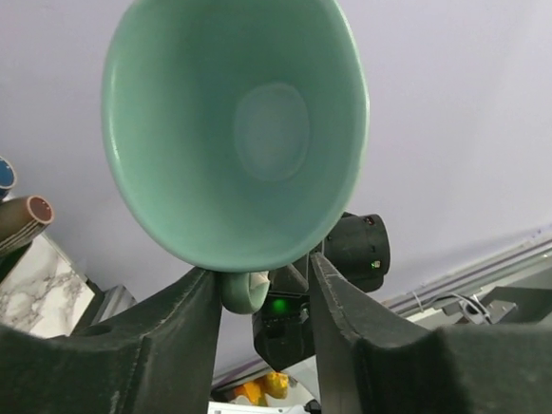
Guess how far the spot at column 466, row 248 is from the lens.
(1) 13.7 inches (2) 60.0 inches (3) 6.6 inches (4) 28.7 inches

4

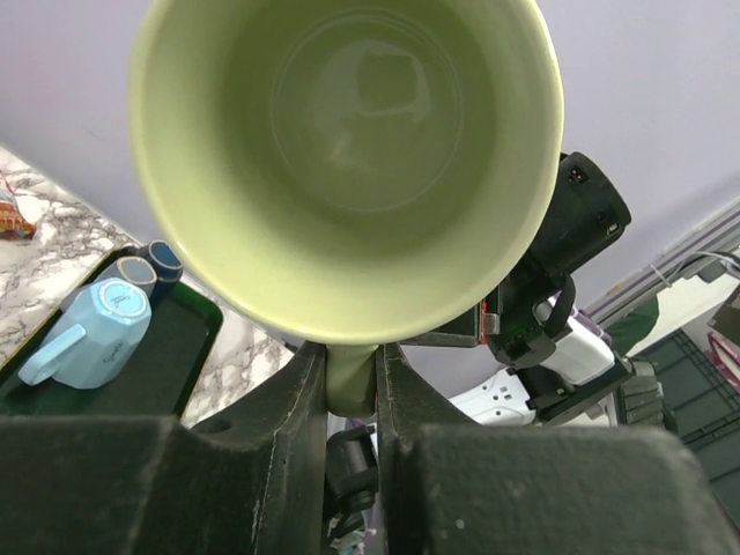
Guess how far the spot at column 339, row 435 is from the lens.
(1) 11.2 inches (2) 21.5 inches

2

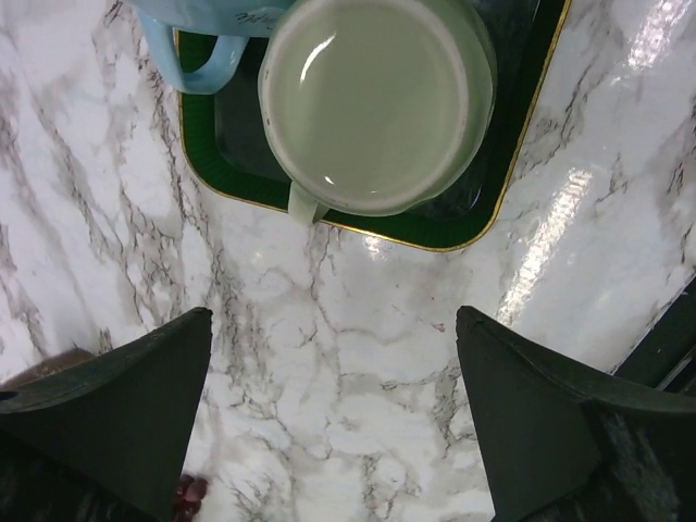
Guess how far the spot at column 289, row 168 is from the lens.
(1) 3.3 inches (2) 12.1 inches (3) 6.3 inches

3

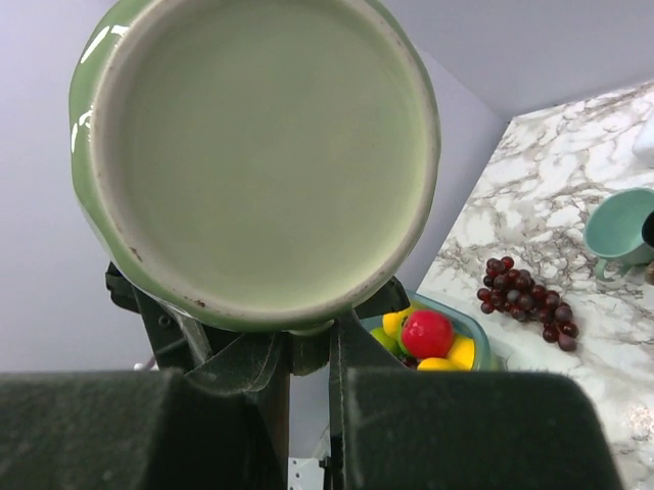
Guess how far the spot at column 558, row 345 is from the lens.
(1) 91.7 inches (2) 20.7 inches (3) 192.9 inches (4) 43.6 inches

2

